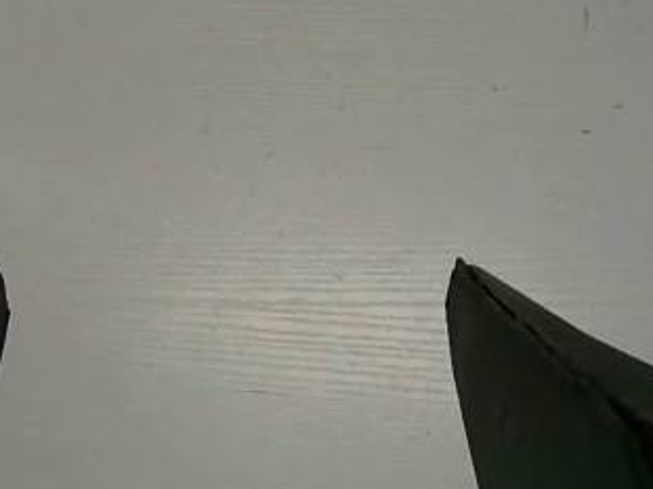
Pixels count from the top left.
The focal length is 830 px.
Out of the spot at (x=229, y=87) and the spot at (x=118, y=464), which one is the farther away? The spot at (x=229, y=87)
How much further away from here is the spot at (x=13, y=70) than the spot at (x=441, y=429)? 9.7 cm
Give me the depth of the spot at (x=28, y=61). 48.7 cm
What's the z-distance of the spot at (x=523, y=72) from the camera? 44.4 cm
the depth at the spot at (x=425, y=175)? 43.1 cm
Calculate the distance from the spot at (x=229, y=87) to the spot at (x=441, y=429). 21.8 cm
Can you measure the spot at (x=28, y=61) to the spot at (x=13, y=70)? 1.0 cm
